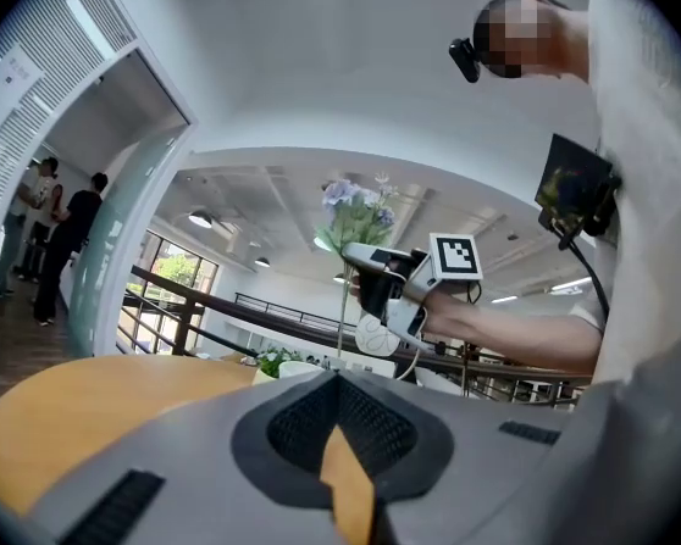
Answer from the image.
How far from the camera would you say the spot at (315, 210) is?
4.23m.
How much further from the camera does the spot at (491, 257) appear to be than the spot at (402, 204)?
0.56m.
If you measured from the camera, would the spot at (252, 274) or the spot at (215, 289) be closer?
The spot at (215, 289).
